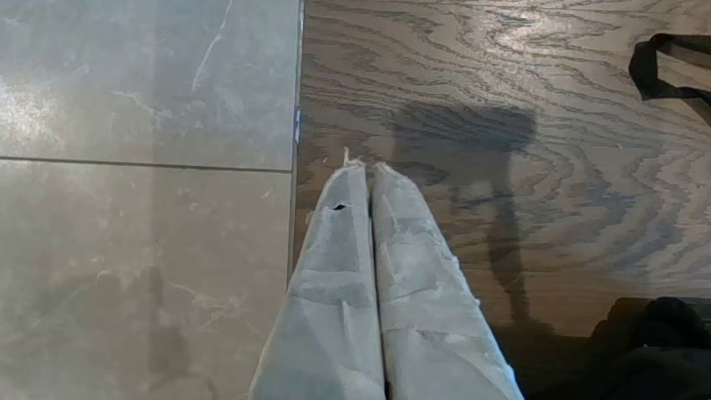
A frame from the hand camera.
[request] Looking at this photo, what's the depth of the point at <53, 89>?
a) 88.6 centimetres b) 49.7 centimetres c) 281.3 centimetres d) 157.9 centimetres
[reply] b)
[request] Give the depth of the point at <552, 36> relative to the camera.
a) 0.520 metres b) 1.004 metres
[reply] a)
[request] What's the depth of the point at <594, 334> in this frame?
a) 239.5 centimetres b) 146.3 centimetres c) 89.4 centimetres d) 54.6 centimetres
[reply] d)
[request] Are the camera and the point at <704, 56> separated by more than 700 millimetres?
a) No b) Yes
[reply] a)
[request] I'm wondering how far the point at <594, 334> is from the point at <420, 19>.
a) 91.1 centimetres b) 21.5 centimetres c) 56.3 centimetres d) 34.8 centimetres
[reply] d)
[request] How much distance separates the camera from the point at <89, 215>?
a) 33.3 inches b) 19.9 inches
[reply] b)
